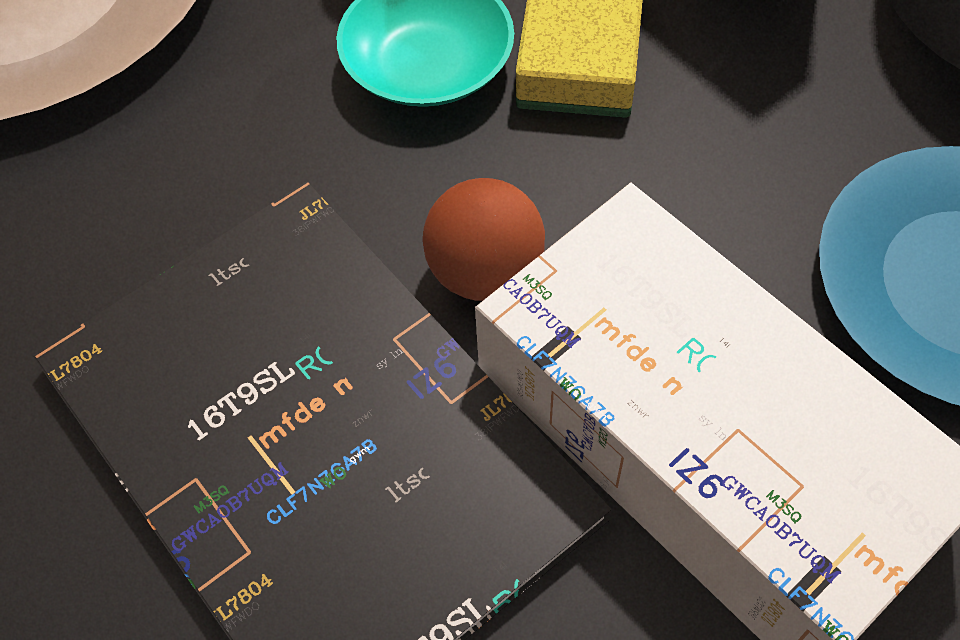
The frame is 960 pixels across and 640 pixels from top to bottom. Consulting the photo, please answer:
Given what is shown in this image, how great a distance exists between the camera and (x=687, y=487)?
0.423 m

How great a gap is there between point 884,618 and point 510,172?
0.274 m

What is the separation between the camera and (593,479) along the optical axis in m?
0.487

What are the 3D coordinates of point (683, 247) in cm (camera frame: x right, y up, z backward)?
(8.7, 3.1, -47.7)

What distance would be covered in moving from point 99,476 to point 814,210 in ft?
1.188

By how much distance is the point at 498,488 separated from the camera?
472 millimetres

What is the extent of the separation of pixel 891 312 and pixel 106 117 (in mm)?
413

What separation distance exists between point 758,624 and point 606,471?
3.33 inches

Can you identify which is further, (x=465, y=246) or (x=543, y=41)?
(x=543, y=41)

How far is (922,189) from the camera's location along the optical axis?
1.796 ft

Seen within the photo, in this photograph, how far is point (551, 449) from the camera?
0.480 m

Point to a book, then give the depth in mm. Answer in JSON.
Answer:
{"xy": [318, 440], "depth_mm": 486}

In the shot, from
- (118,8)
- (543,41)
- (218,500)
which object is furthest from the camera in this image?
(118,8)

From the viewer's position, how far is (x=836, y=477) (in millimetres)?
423

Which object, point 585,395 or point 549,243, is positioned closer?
point 585,395

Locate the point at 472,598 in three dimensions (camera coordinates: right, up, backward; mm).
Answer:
(-3, -112, -449)

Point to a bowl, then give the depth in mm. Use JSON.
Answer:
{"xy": [424, 47], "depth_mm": 612}

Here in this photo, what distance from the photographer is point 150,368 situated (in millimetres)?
506

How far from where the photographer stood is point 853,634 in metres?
0.394
